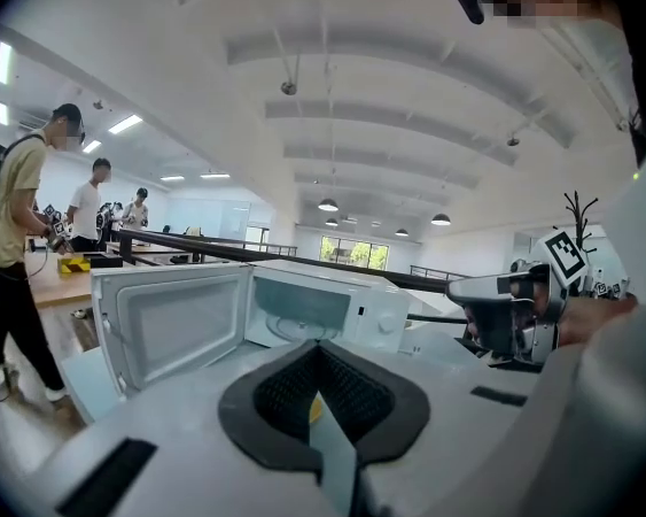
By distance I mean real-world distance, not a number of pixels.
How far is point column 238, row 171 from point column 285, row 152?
207.8 centimeters
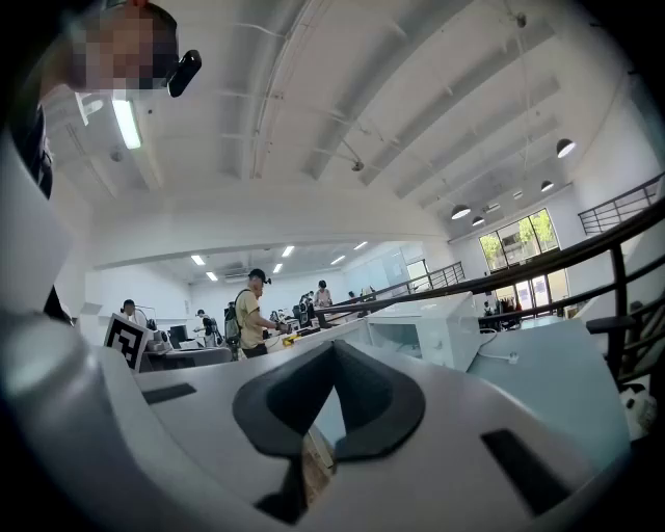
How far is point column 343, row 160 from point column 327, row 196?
81.3 centimeters
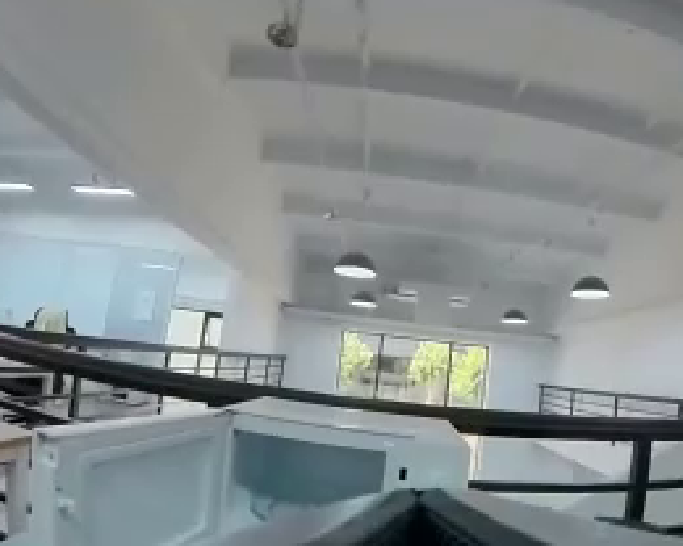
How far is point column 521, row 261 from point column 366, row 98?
381.8 centimeters
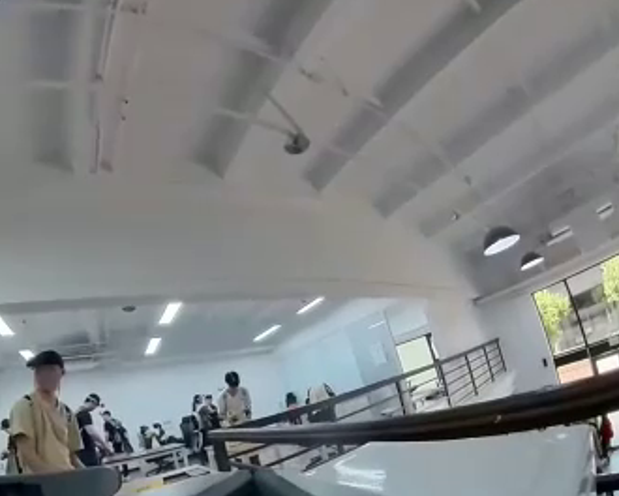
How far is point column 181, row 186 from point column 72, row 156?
105.7 centimeters
